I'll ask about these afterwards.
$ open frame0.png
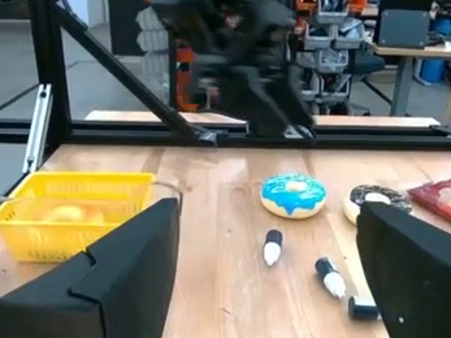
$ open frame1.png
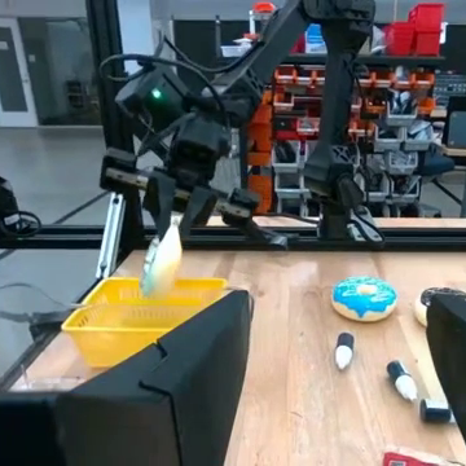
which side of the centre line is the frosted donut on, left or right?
right

